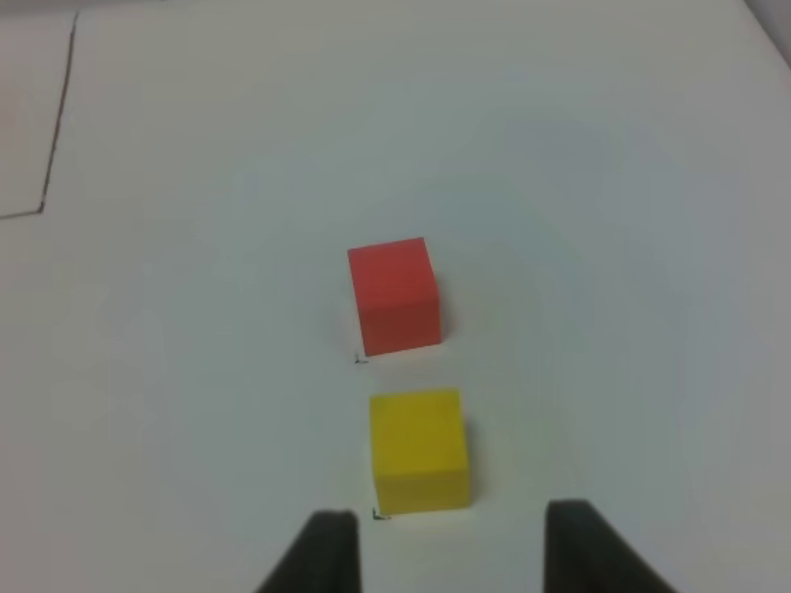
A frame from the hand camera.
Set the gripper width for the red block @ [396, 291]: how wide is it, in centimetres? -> Around 4.0 centimetres
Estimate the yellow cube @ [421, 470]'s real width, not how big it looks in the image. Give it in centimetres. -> Around 3.9 centimetres
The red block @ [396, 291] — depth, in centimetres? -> Around 41.3 centimetres
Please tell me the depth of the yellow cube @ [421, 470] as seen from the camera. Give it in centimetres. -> Around 35.5 centimetres
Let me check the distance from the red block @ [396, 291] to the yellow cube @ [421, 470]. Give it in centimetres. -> Around 9.8 centimetres
